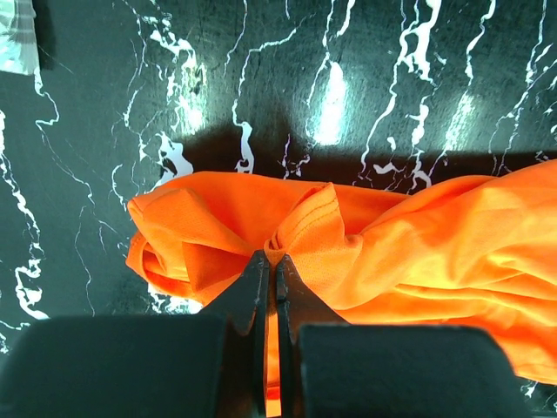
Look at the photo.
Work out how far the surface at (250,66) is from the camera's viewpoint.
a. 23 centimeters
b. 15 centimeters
a

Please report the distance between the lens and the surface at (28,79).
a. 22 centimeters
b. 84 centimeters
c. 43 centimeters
a

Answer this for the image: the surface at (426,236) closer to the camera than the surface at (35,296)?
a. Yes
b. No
a

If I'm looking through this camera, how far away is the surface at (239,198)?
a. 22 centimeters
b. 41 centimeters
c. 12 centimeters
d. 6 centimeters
a

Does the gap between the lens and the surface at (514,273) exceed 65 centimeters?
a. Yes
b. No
b

